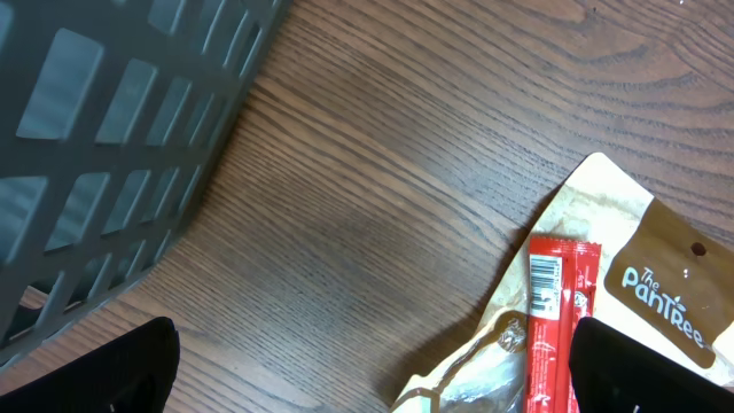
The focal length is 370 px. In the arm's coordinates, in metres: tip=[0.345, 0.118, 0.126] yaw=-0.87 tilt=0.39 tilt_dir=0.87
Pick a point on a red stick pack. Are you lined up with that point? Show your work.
Red stick pack: pixel (564, 258)
Spot straight below the gripper: (382, 248)
Offset right in the picture ≈ 0.096 m
Offset up in the picture ≈ 0.002 m
Picture right, in the arm's axes = (cos(yaw), sin(yaw)) = (cos(-0.87), sin(-0.87)) = (0.645, -0.764)
Picture up, in the arm's axes = (-sin(yaw), cos(yaw)) = (0.764, 0.645)
Move = offset right · picture right + offset up · picture up = 0.096 · (0.645, -0.764) + 0.002 · (0.764, 0.645) = (0.063, -0.072) m
Goal = tip + move = (0.345, 0.118) + (0.063, -0.072) = (0.408, 0.046) m
Length of the move = √(0.063² + (-0.072)²) = 0.096 m
Lined up (within 0.02 m)? 0.096 ≥ 0.02, so no
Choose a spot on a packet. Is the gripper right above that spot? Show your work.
Packet: pixel (663, 297)
Spot straight below the gripper: (382, 248)
Offset right in the picture ≈ 0.151 m
Offset up in the picture ≈ -0.020 m
Picture right, in the arm's axes = (cos(yaw), sin(yaw)) = (cos(-0.87), sin(-0.87)) = (0.645, -0.764)
Picture up, in the arm's axes = (-sin(yaw), cos(yaw)) = (0.764, 0.645)
Move = offset right · picture right + offset up · picture up = 0.151 · (0.645, -0.764) + (-0.020) · (0.764, 0.645) = (0.082, -0.128) m
Goal = tip + move = (0.345, 0.118) + (0.082, -0.128) = (0.427, -0.010) m
Length of the move = √(0.082² + (-0.128)²) = 0.152 m
Lined up (within 0.02 m)? 0.152 ≥ 0.02, so no
